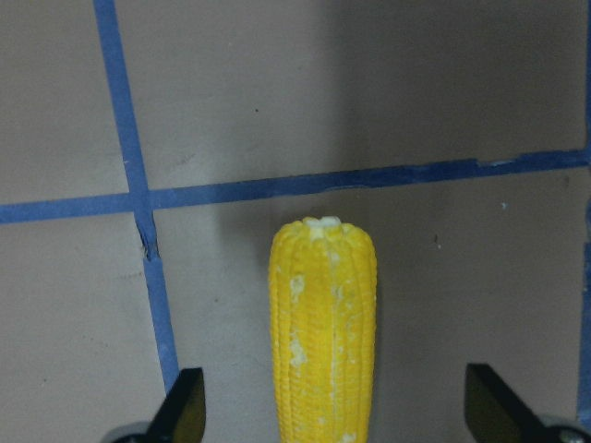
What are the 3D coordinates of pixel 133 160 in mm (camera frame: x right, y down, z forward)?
(-82, -32, 215)

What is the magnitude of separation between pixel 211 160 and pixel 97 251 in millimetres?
78

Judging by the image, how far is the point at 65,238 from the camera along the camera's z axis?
222 millimetres

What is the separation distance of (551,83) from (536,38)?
0.02 metres

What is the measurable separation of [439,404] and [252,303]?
126mm

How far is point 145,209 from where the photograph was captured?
220 millimetres

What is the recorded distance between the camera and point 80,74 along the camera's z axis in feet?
0.67

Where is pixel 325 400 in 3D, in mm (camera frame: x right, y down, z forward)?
(13, 81, 196)

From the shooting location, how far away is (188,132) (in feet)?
0.70

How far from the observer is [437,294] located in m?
0.23

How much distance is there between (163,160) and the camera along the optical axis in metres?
0.21

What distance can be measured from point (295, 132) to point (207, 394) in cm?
15.5

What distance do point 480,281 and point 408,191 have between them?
0.215ft

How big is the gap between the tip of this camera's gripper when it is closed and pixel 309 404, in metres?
0.05

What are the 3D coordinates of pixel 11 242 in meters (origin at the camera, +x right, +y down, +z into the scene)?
(-0.149, 0.010, 0.222)

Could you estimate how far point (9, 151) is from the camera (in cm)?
21.2

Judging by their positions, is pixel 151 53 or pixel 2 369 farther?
pixel 2 369

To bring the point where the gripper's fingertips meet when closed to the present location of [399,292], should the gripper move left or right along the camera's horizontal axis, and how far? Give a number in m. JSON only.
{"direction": "right", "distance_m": 0.043}

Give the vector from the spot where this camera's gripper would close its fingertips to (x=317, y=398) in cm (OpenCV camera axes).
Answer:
(-0.4, 2.3, 3.6)

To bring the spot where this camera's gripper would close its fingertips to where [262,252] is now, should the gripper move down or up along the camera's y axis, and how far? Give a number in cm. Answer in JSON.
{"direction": "up", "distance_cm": 4.2}

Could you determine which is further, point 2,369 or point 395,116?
point 2,369

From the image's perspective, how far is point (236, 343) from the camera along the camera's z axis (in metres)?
0.24

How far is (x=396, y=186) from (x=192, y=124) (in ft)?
0.35

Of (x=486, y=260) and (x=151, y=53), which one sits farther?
(x=486, y=260)

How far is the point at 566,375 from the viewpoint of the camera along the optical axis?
249 mm
